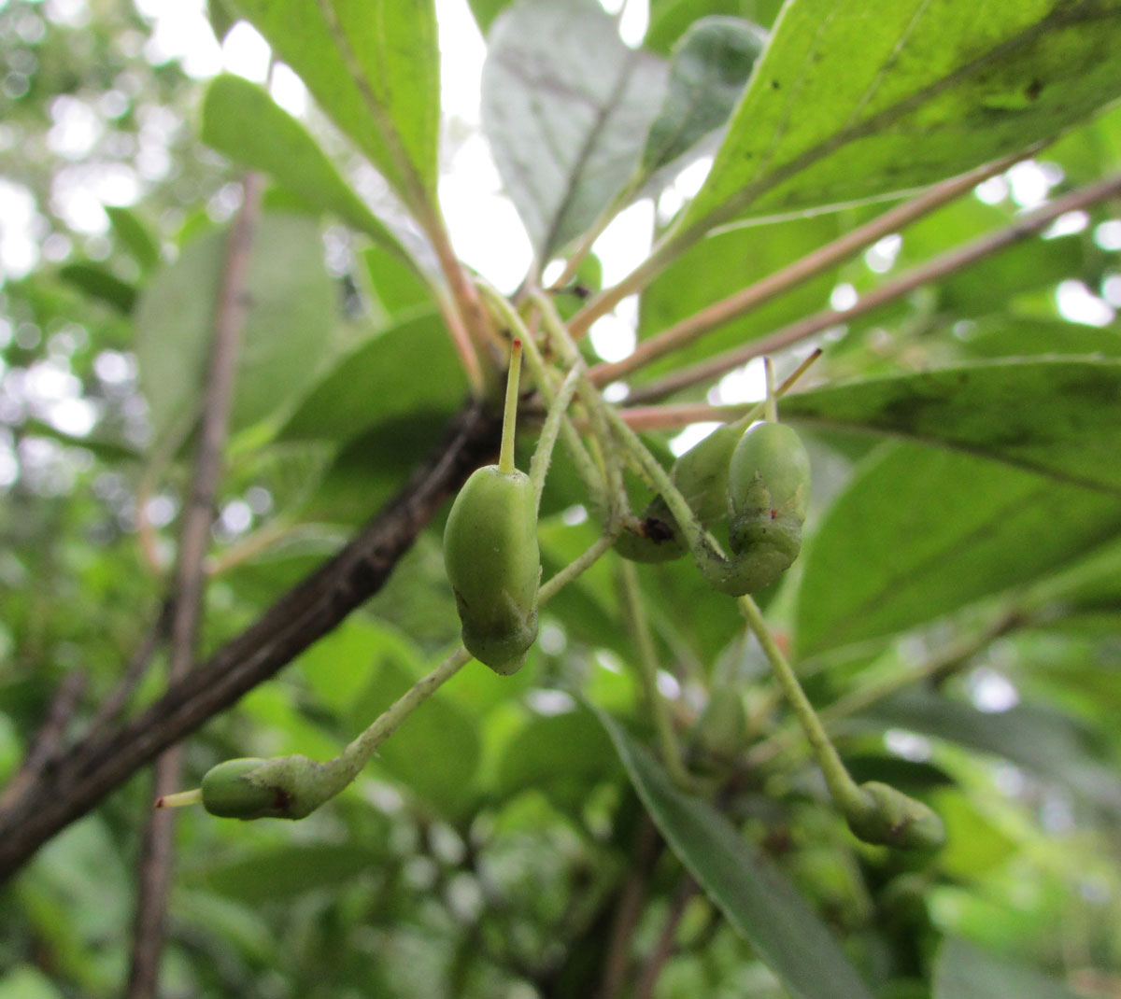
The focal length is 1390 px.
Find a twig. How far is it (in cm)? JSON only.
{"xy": [795, 274], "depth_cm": 11.0}
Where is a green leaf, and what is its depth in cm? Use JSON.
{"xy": [263, 334], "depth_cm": 15.9}
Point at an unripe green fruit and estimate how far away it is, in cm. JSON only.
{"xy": [495, 566], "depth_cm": 7.5}
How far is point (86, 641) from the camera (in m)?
0.19
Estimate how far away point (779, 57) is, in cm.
9.6
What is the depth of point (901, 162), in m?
0.10
